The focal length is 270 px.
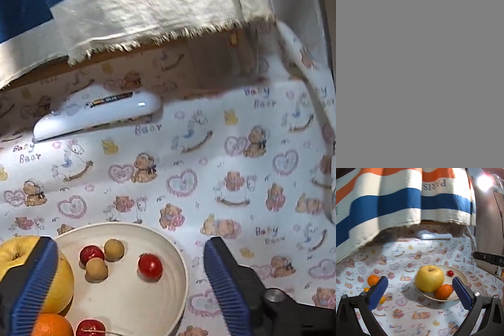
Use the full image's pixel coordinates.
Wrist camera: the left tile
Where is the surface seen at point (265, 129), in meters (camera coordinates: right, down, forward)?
(0.113, -0.044, 0.294)

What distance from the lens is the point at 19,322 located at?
61mm

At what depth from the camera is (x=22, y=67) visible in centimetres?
25.7

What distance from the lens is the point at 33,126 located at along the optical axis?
336mm

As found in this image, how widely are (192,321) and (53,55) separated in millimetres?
317

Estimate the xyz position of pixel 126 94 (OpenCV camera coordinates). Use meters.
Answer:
(-0.041, -0.074, 0.263)

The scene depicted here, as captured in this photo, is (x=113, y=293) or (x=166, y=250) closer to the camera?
(x=113, y=293)

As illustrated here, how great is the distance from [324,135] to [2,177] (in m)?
0.390

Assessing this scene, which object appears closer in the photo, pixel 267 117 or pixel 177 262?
pixel 177 262

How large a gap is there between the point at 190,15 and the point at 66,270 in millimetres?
238

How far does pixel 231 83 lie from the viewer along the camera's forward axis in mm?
284

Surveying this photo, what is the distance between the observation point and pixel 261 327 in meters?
0.065

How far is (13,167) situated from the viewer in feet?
0.878

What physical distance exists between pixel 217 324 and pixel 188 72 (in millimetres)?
304

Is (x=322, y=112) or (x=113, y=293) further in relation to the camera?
(x=322, y=112)

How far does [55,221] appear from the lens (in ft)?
1.019

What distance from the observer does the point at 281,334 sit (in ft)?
0.190
